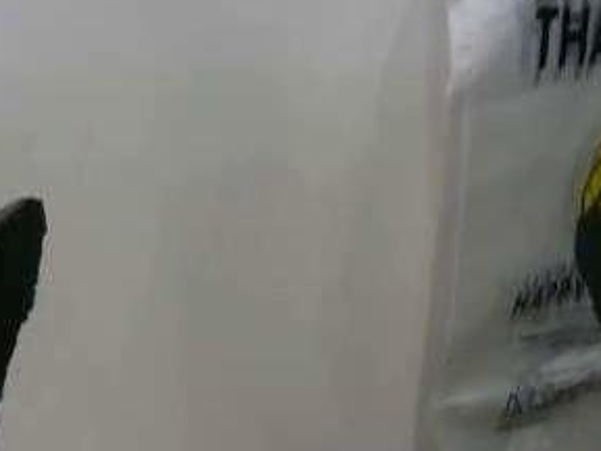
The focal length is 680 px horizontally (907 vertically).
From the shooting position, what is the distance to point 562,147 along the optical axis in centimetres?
45.9

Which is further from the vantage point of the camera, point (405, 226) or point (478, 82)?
point (405, 226)

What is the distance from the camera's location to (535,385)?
50.2cm

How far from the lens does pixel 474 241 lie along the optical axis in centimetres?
44.0

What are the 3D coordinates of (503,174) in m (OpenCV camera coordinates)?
(0.128, -0.024, 0.439)

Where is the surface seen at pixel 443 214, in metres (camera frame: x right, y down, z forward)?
(0.088, -0.006, 0.430)

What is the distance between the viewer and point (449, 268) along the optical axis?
17.28 inches

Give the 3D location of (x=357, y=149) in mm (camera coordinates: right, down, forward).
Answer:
(42, -42, 504)

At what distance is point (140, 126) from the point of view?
19.44 inches

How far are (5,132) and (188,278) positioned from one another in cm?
16.0

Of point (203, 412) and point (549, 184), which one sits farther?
point (203, 412)

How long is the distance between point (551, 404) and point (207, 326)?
0.26 m

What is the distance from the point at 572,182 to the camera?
18.68 inches

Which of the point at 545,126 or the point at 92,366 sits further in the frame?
the point at 92,366

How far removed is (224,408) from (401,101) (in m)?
0.23

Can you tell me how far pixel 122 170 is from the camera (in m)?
0.50

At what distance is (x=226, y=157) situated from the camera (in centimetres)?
50.2

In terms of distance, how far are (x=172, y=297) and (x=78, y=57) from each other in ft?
0.50

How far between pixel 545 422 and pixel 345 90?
0.23 metres

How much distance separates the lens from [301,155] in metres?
0.50

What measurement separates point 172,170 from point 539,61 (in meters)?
0.26
